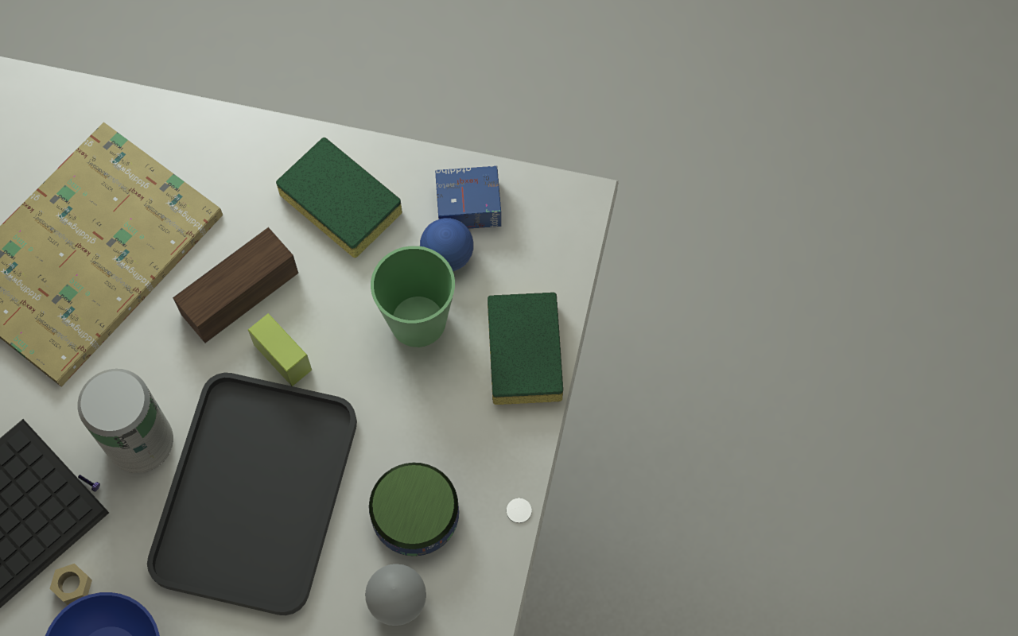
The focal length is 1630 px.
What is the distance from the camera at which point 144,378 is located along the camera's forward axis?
162.9 centimetres

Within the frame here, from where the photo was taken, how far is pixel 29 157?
172.4 centimetres

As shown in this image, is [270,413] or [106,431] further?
[270,413]

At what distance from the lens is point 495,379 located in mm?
1597

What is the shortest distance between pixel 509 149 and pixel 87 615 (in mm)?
1123

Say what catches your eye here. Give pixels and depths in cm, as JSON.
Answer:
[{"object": "coin", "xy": [518, 510], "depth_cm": 157.4}, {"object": "nut", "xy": [63, 576], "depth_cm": 154.1}]

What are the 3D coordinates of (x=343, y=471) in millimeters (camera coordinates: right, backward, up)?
(-161, -1585, -149)

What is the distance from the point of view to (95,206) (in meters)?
1.684

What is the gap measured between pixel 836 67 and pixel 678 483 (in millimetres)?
710

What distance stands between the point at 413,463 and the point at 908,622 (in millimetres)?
902

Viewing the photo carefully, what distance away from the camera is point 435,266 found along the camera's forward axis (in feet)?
5.236

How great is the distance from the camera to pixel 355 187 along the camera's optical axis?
1.677m

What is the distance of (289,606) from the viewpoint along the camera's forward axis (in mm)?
1526

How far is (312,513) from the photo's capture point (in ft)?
5.158

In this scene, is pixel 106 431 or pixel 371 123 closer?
pixel 106 431

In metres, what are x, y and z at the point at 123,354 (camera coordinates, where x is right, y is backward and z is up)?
(-0.387, -1.639, -0.036)

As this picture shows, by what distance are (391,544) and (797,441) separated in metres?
0.884

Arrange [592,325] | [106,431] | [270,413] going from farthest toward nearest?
[592,325] → [270,413] → [106,431]
